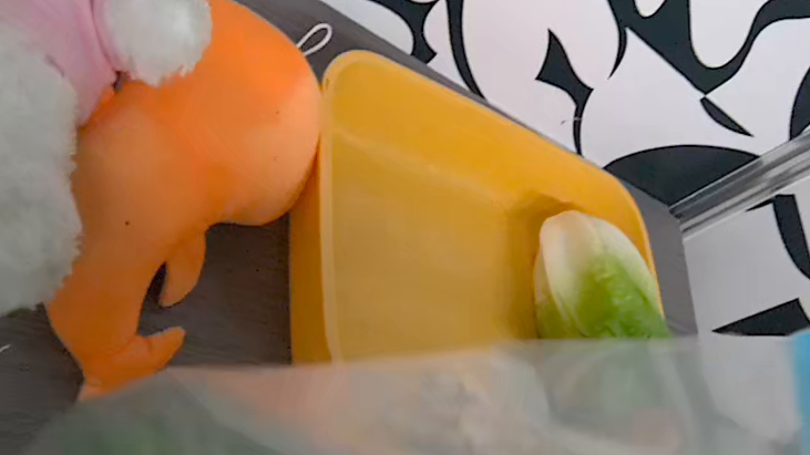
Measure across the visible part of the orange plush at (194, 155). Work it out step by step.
Actual span ≈ 19.0 cm
Endpoints: (56, 332), (287, 39)
Apparent span = sqrt((287 - 56)^2 + (332 - 39)^2) = 373 px
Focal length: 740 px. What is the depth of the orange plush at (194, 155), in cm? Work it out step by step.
Distance = focal length * actual span / apparent span = 740 * 19.0 / 373 = 37.7 cm
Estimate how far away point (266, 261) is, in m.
0.484
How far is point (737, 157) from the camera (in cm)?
88.3
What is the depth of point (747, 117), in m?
0.823
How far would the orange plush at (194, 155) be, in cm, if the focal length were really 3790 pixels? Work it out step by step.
Distance = focal length * actual span / apparent span = 3790 * 19.0 / 373 = 193.1 cm
